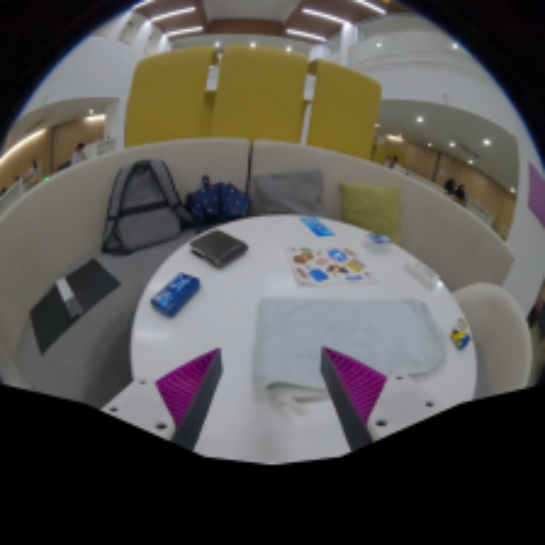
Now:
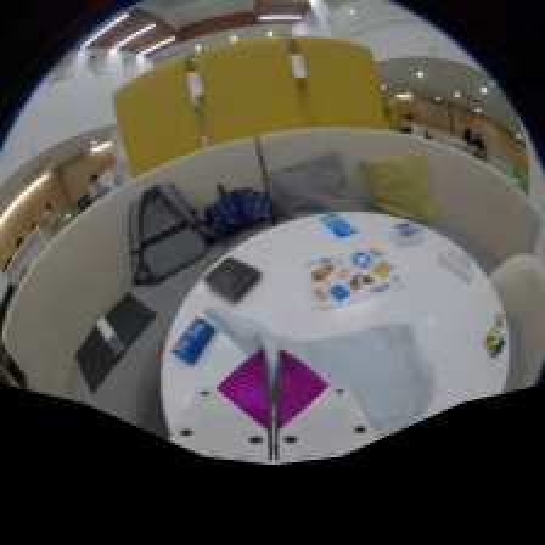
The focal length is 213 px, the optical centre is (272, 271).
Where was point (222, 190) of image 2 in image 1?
[207, 181]
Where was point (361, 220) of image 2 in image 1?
[337, 226]
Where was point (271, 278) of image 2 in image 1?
[255, 255]
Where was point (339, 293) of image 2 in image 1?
[318, 275]
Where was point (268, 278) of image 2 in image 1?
[252, 254]
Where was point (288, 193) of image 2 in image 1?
[268, 198]
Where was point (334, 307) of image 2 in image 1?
[314, 285]
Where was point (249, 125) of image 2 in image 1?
[248, 128]
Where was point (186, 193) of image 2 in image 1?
[172, 175]
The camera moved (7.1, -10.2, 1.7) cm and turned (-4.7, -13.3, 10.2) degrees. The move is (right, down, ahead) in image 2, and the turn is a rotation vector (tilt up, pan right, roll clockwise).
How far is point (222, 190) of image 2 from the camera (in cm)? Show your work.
Match in image 1: (207, 181)
Lens distortion: too large to triangulate
Depth by eye ≈ 112.3 cm
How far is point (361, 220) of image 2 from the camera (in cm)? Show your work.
Match in image 1: (337, 226)
Lens distortion: too large to triangulate
Depth by eye ≈ 60.9 cm
